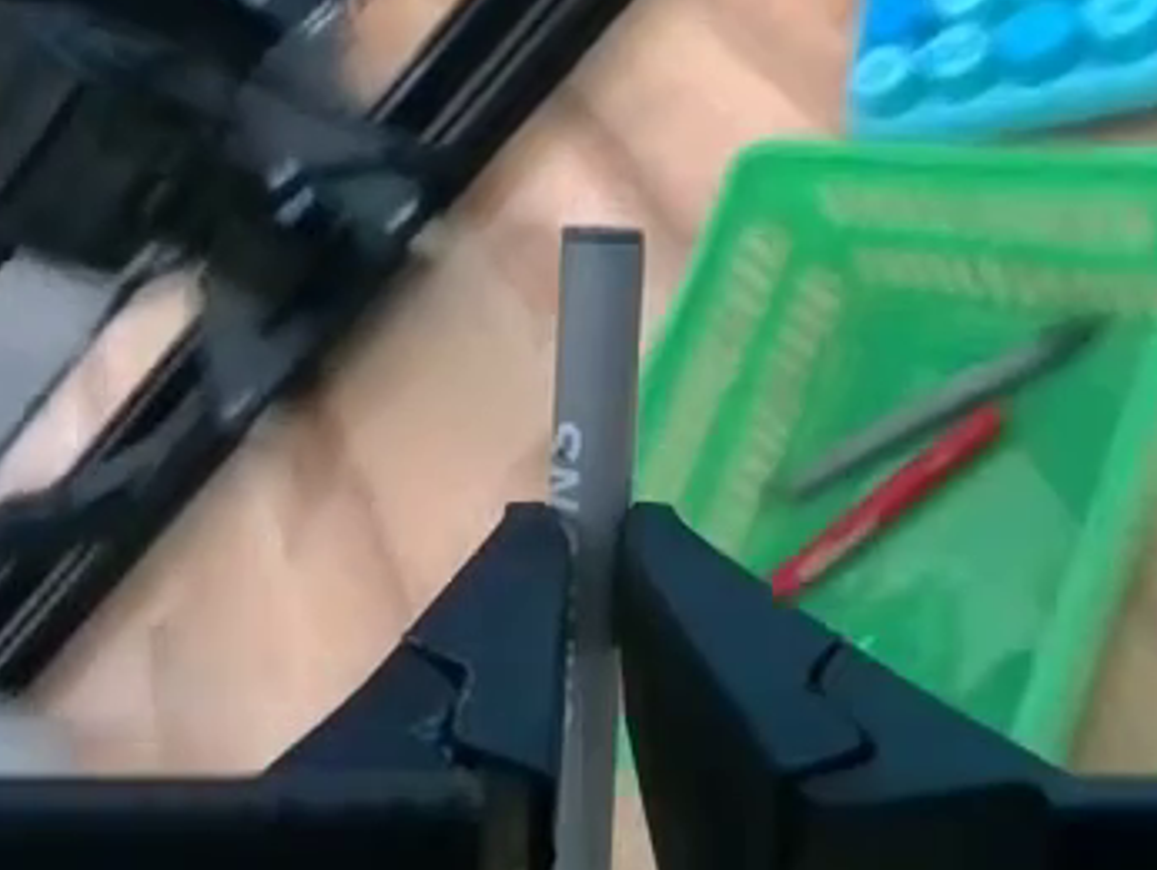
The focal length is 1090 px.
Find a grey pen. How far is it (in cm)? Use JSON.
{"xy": [1021, 366], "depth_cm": 25.5}
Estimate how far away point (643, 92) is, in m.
0.401
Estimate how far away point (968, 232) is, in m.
0.249
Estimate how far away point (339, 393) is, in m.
0.456
